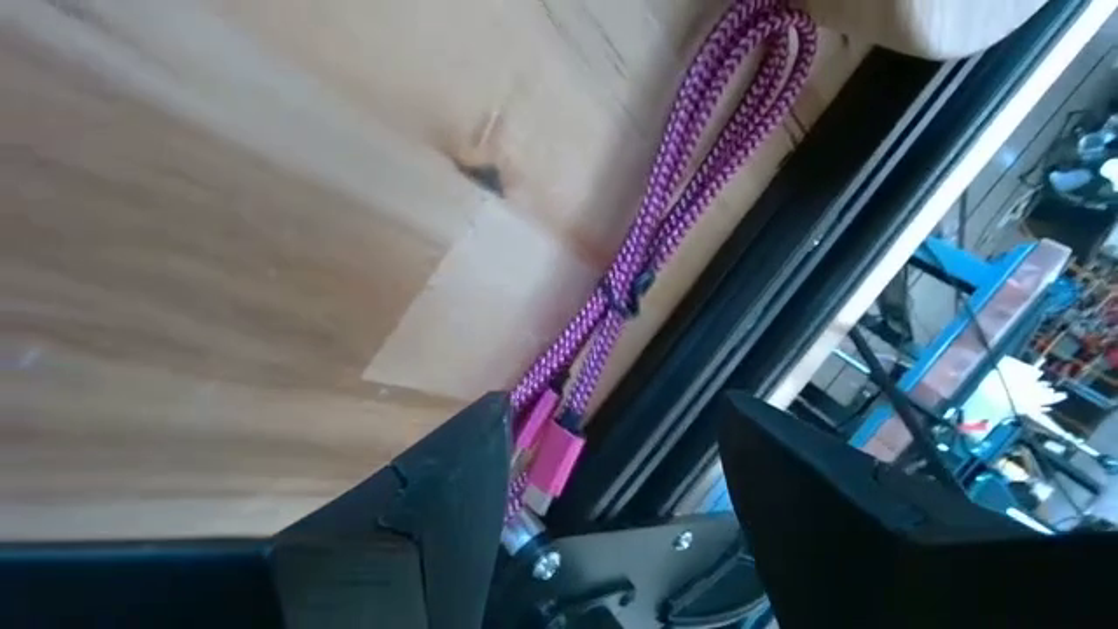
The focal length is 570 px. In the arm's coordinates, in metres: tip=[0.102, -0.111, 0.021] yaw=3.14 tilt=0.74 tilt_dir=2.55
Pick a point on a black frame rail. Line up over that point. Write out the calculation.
Black frame rail: at (820, 297)
Where the gripper would land: (505, 294)
Offset right in the image ≈ 0.120 m
Offset up in the image ≈ -0.049 m
Image right, in the arm's axes = (cos(yaw), sin(yaw)) = (cos(3.14), sin(3.14)) = (-1.000, 0.002)
Image up, in the arm's axes = (-sin(yaw), cos(yaw)) = (-0.002, -1.000)
Move = offset right * image right + offset up * image up = 0.120 * (-1.000, 0.002) + (-0.049) * (-0.002, -1.000) = (-0.120, 0.049) m
Target = tip + move = (0.102, -0.111) + (-0.120, 0.049) = (-0.018, -0.062) m
Distance to move = sqrt((-0.120)^2 + 0.049^2) = 0.130 m
Lined up already (within 0.02 m)? 0.130 >= 0.02, so no
